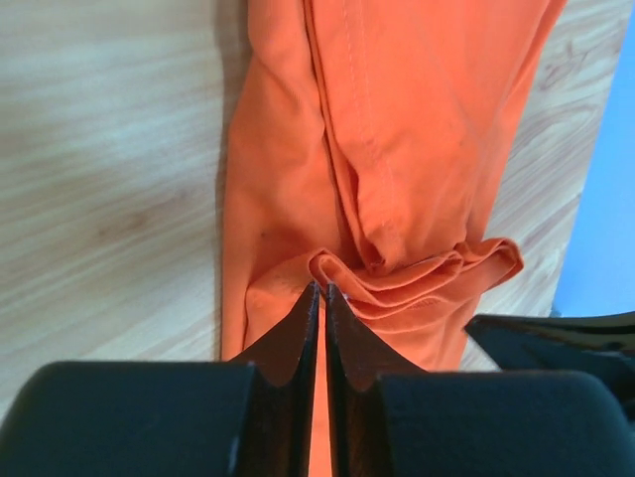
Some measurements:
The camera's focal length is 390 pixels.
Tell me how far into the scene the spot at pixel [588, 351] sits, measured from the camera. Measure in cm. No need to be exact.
About 20 centimetres from the camera.
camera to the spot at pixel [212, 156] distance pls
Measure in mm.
Looks like 140 millimetres.
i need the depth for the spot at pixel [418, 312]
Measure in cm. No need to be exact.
About 21 centimetres.
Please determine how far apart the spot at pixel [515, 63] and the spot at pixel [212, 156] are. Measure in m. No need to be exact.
~0.19 metres
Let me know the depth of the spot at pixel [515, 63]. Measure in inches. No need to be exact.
9 inches or so.
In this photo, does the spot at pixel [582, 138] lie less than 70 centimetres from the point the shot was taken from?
yes
